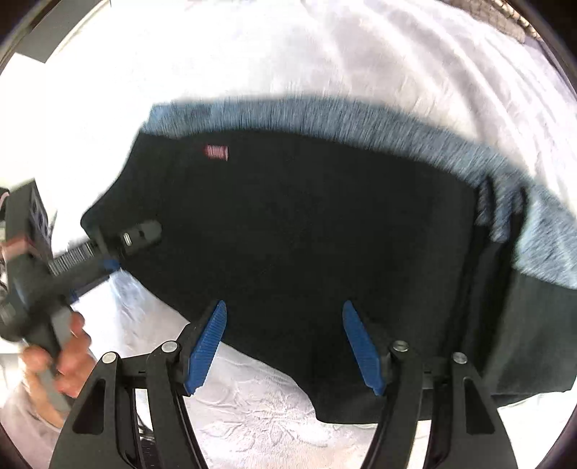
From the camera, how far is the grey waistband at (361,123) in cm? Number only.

15.9

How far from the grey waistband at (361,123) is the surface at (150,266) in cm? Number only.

24.8

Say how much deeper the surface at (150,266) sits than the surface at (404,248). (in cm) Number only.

6.5

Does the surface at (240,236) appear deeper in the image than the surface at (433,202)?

yes

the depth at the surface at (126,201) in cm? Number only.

23.1

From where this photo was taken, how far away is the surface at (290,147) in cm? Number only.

17.7

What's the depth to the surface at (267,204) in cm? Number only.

17.8

